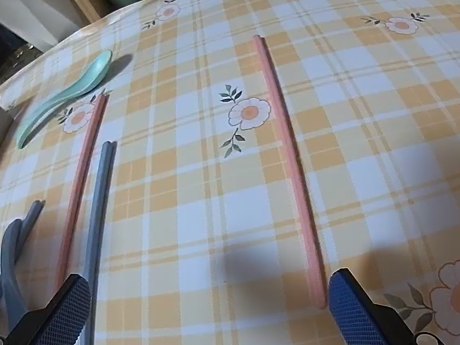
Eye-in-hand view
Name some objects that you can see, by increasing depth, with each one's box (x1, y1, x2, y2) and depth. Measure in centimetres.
pink chopstick: [252, 35, 327, 309]; 14.7 cm
pink chopstick: [55, 92, 107, 287]; 25.8 cm
green spoon: [16, 50, 113, 149]; 30.6 cm

